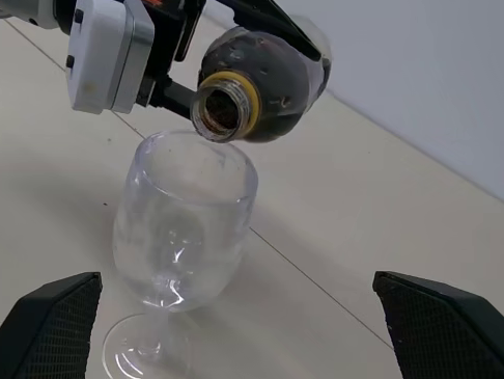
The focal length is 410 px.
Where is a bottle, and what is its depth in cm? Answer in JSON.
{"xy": [259, 85], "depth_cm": 19.3}
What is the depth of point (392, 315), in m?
0.10
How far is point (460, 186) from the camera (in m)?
0.61
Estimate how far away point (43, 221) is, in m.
0.36
